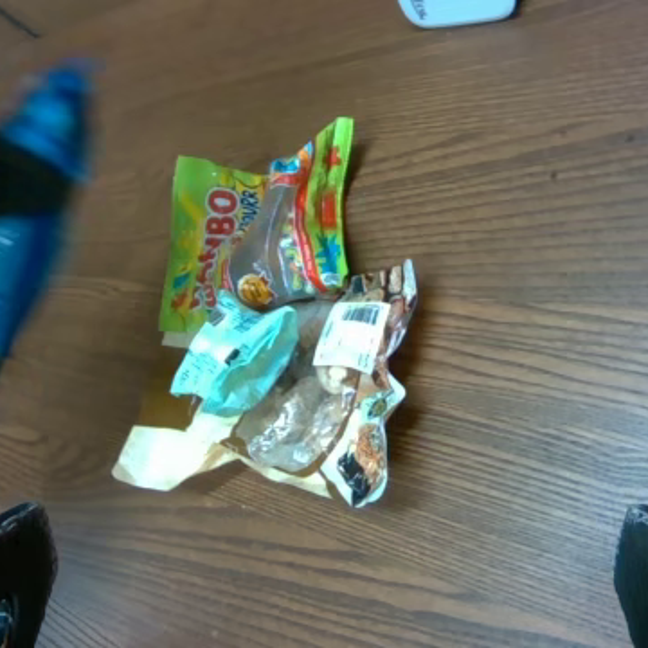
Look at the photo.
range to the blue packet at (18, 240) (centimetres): 28.1
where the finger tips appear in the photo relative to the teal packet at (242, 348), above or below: below
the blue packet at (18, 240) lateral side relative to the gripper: left
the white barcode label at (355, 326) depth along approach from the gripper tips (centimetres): 25.6
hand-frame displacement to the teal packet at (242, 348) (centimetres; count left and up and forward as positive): (5.3, -8.3, 22.7)
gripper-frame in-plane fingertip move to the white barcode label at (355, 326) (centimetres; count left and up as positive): (-1.3, -8.2)
